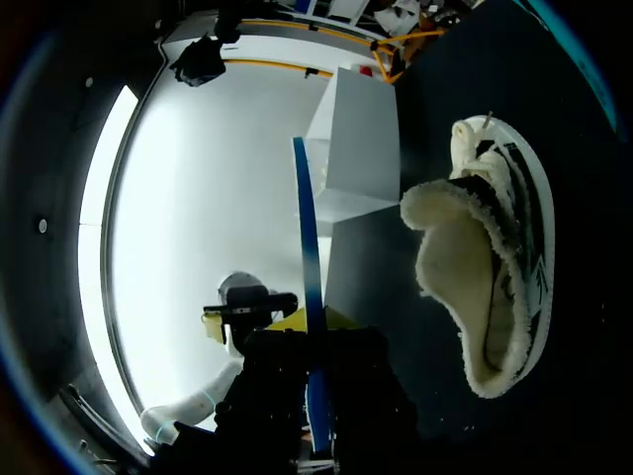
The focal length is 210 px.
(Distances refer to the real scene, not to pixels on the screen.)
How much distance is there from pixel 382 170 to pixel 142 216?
70.42 inches

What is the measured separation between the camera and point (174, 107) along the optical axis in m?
1.317

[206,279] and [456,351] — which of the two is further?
[206,279]

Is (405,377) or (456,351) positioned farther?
(405,377)

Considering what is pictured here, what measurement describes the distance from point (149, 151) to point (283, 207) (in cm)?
133.3

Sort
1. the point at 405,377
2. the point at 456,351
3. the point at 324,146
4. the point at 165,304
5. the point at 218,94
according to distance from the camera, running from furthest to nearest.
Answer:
the point at 218,94
the point at 165,304
the point at 324,146
the point at 405,377
the point at 456,351

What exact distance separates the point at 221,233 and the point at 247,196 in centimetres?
33.2

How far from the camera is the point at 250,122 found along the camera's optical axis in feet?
4.848

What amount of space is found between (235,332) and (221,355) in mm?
1520

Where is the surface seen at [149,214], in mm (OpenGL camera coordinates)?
(-1348, 162, -1275)

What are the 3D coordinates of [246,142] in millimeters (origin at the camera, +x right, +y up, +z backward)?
(-559, 719, -1468)

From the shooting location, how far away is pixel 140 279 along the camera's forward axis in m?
1.234

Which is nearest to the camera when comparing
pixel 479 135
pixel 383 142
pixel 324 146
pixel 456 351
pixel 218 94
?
pixel 479 135

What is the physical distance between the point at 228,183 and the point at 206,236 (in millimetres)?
423

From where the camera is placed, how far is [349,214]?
1.708 ft

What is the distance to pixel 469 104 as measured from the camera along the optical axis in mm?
182

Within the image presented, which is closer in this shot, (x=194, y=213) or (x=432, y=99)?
(x=432, y=99)

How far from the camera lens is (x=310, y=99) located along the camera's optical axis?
159.0cm

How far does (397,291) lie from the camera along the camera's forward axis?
325 mm

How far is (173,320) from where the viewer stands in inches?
50.52

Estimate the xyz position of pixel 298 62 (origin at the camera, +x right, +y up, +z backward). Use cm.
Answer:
(-19.5, 169.5, -154.7)

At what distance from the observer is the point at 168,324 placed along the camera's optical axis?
1269 millimetres

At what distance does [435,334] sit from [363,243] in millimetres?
288
